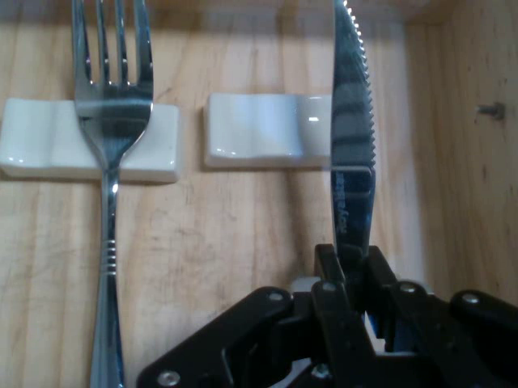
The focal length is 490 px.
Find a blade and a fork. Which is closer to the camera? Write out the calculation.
Blade: pixel (353, 177), depth ≈ 17.3 cm
Fork: pixel (114, 111), depth ≈ 20.7 cm
Compare the depths: 17.3 < 20.7
Closer: blade
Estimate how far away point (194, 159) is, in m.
0.232
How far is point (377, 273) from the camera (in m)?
0.155
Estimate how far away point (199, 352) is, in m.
0.110
